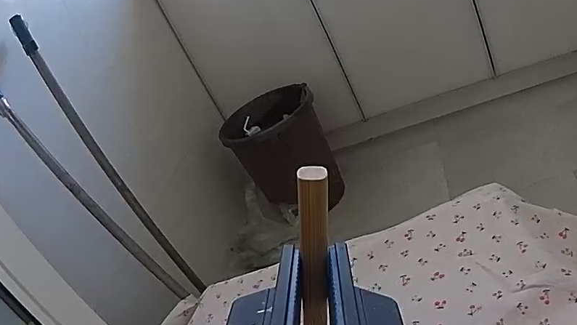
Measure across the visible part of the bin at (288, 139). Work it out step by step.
Real size: about 21.5 cm
Edges: (245, 169), (326, 140)
Size in pixels = sqrt((326 - 245)^2 + (169 - 140)^2) = 86 px
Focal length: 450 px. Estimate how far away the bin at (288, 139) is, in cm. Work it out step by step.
Distance = focal length * real size / size in pixels = 450 * 21.5 / 86 = 112.5 cm
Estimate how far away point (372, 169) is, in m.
1.256
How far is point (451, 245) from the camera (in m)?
0.546
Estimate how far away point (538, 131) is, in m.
1.064
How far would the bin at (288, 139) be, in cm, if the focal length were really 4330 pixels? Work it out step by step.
Distance = focal length * real size / size in pixels = 4330 * 21.5 / 86 = 1082.5 cm
